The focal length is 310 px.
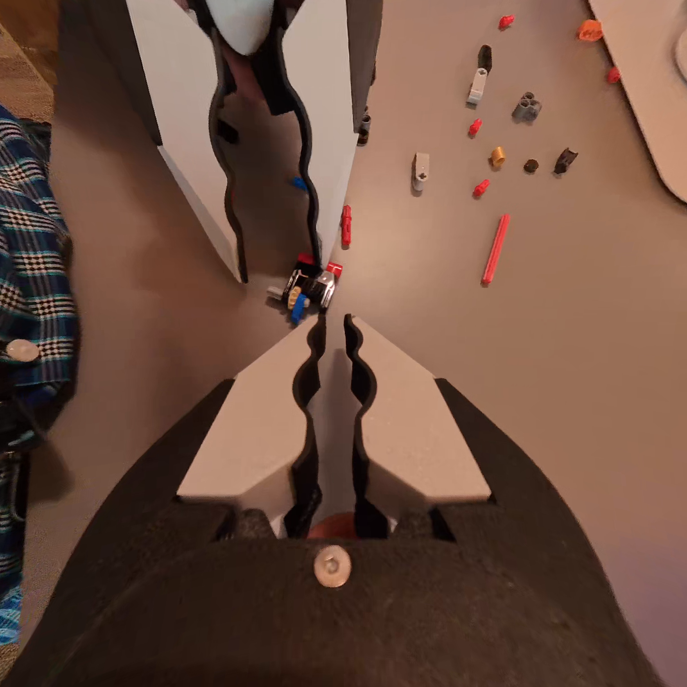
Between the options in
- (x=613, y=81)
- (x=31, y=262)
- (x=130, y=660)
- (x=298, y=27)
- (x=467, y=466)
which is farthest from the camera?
(x=613, y=81)

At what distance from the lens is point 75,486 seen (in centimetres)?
14.1

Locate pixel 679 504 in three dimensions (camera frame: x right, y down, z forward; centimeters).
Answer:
(16.8, 8.1, 16.0)

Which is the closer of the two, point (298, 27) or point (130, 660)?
point (130, 660)

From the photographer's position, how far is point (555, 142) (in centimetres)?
21.7

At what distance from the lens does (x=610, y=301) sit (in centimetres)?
18.9

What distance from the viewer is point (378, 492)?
0.233 feet

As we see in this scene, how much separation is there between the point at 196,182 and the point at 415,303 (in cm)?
12.1

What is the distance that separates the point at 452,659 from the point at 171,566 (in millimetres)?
42

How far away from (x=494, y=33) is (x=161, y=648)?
14.16 inches

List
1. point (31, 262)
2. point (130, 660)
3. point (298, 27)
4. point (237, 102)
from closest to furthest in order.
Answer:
1. point (130, 660)
2. point (298, 27)
3. point (31, 262)
4. point (237, 102)

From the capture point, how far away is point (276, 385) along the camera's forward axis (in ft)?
0.299

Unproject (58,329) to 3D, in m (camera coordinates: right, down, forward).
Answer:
(-0.134, -0.006, 0.145)

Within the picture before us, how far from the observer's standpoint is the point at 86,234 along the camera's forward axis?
0.173 m

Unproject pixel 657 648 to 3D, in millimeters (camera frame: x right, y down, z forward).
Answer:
(141, 138, 143)

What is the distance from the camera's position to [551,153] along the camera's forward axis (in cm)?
21.4

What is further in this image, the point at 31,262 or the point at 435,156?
the point at 435,156

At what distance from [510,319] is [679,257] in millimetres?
120

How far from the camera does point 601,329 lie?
18.3cm

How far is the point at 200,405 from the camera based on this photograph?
84mm

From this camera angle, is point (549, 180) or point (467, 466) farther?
point (549, 180)

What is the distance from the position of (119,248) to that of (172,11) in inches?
4.41

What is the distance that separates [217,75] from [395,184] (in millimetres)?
115
